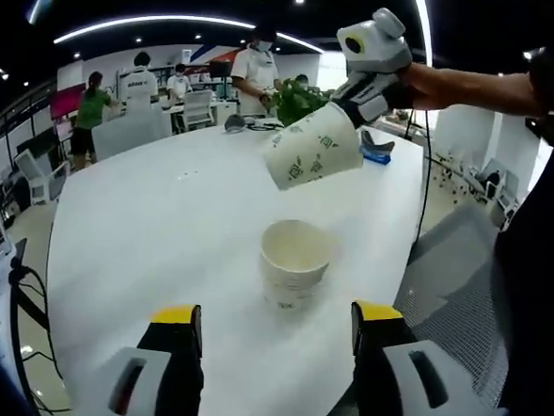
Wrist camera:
Compute the depth of the spot at pixel x=349, y=343 in camera coordinates. No need to be exact.
=> Approximately 8 inches
How far apart, point to point, are the spot at pixel x=349, y=343 and the spot at pixel x=365, y=222? No need to be exact.
=> Approximately 11 inches
Please tell me the depth of the spot at pixel x=166, y=149 as seen from the camera. No need to be exact.
=> Approximately 30 inches
What's the front-to-back distance from the spot at pixel x=209, y=288 to the spot at pixel x=365, y=222, relative to the camera? No need to be exact.
=> Approximately 6 inches
